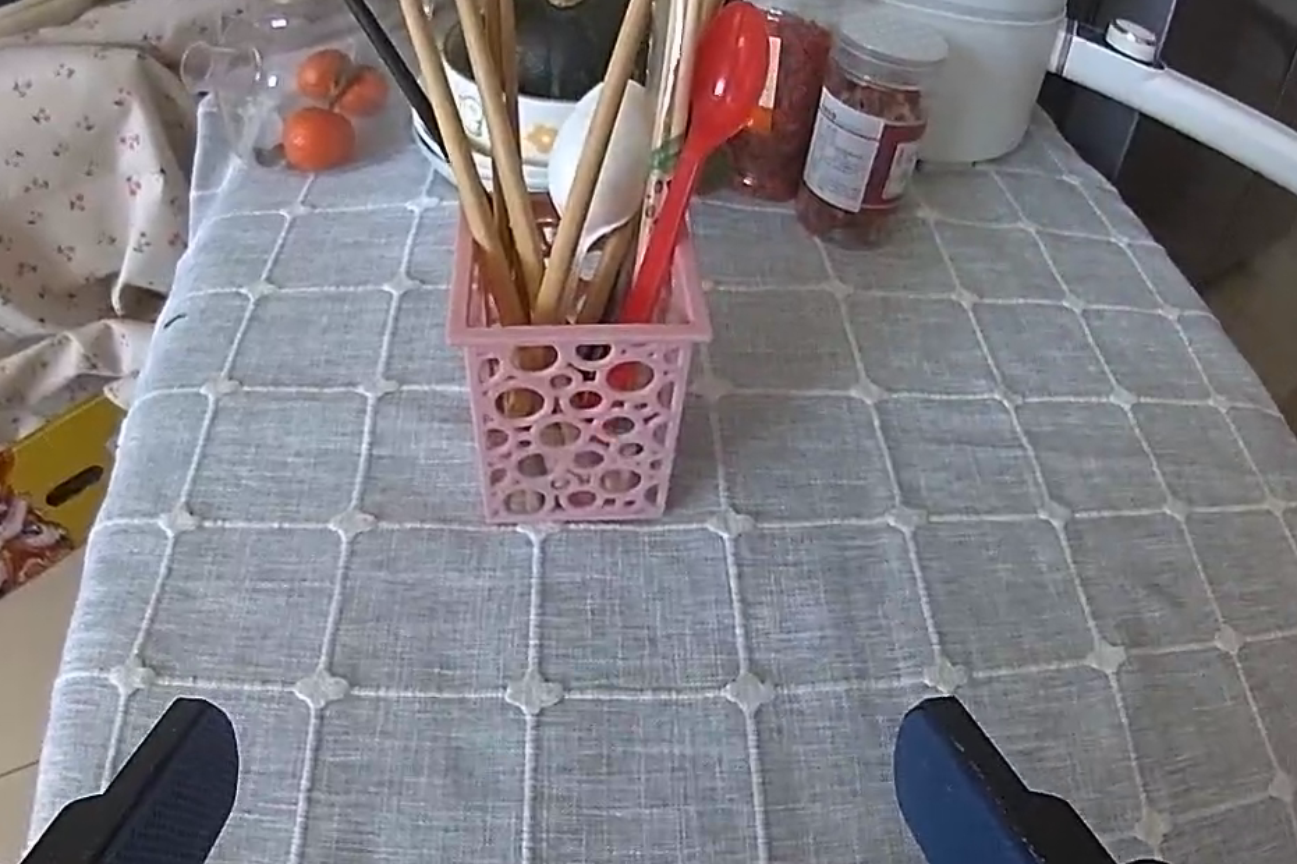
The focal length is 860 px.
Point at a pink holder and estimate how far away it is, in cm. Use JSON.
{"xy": [577, 413], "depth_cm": 27.9}
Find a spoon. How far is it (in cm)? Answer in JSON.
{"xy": [732, 53], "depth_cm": 23.9}
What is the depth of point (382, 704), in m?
0.274
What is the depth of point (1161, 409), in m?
0.368
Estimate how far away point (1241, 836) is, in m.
0.223
